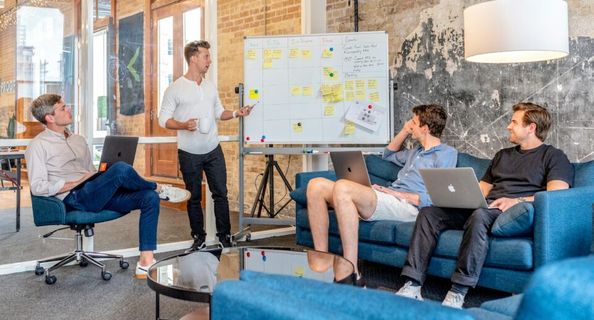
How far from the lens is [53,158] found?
151 inches

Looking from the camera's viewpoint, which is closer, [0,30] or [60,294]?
[60,294]

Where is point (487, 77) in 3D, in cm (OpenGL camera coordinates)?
(146, 63, -433)

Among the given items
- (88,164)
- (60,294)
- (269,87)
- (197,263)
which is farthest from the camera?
(269,87)

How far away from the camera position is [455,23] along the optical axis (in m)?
4.49

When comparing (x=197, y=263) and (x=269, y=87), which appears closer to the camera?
(x=197, y=263)

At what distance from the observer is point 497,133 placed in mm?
4273

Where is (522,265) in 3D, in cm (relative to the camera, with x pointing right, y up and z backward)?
(116, -54, -291)

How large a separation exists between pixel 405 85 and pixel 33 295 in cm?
326

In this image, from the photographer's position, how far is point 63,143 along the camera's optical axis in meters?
3.92

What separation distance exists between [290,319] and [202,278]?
1.62 metres

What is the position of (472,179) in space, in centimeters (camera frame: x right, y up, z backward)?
(96, -11, -308)

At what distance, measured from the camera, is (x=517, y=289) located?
2.96m

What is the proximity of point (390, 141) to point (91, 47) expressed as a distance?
100 inches

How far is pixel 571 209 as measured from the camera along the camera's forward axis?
114 inches

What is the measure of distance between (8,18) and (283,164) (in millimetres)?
2805

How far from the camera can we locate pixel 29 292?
3521 millimetres

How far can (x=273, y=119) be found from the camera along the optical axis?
491 cm

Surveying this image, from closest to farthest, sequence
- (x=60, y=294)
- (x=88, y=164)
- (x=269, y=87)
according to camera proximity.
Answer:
(x=60, y=294) < (x=88, y=164) < (x=269, y=87)

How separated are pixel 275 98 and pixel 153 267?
2602 millimetres

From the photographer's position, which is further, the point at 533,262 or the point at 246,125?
the point at 246,125

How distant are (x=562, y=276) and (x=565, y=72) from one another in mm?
3539

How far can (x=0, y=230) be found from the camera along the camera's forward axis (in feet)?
13.7
